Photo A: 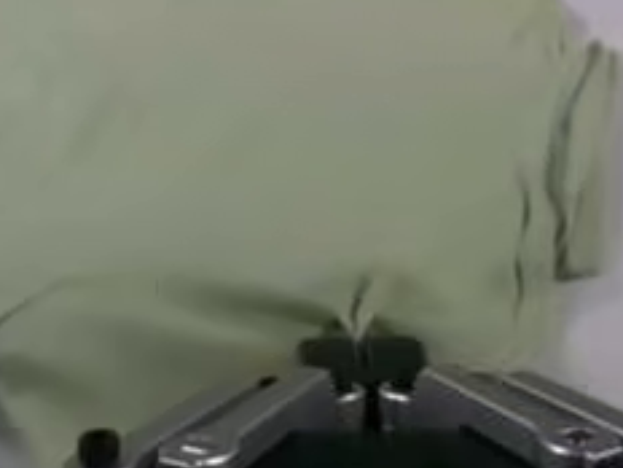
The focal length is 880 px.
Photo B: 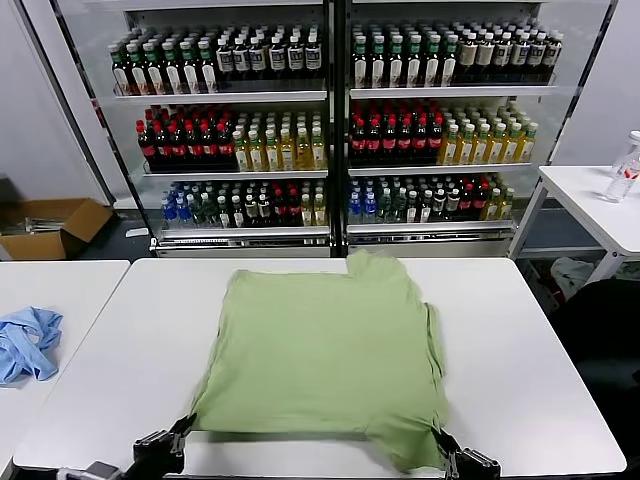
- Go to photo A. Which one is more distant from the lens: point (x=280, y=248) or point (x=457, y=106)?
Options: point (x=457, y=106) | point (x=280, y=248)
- point (x=457, y=106)
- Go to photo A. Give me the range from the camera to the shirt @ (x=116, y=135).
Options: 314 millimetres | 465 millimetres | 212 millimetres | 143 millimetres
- 465 millimetres
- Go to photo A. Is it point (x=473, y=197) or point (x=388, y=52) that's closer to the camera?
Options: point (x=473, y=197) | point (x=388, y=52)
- point (x=473, y=197)
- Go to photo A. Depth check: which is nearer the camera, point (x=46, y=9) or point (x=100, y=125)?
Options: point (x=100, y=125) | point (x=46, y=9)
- point (x=100, y=125)
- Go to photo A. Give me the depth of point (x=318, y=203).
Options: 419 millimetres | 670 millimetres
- 419 millimetres
